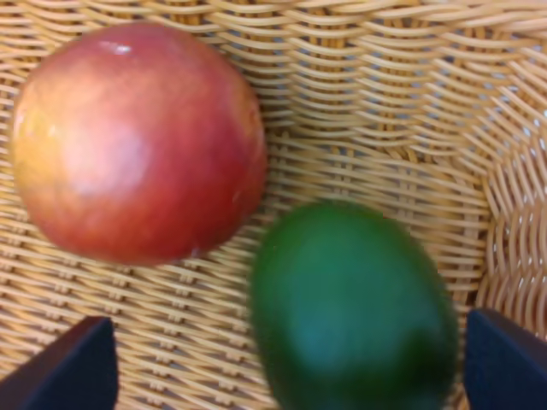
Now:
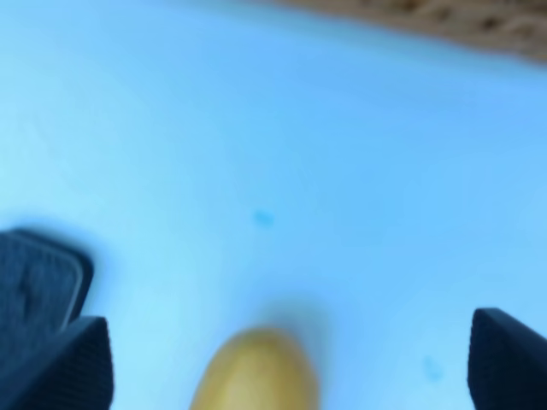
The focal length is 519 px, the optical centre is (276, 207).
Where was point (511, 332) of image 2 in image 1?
on the gripper
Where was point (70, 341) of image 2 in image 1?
on the gripper
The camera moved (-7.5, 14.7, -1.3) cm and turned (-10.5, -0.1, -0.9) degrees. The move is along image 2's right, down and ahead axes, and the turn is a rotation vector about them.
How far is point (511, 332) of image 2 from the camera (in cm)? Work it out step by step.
Same point in image 1: it moves with the camera, so can't triangulate
Estimated depth ≈ 10.2 cm
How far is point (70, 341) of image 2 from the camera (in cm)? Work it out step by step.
Same point in image 1: it moves with the camera, so can't triangulate
Estimated depth ≈ 10.3 cm
